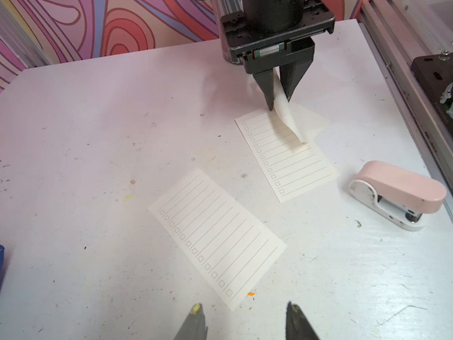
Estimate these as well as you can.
Question: Work out how far left or right the thin lined receipt seen at (231, 247) is from the claw. Report lengths in centimeters.
Answer: 1.1 left

Question: Which direction, left or right, aligns the end effector with the lined white receipt seen at (298, 169)?
Answer: right

Question: gripper to the small pink-white stapler: go left or go right?
Answer: right

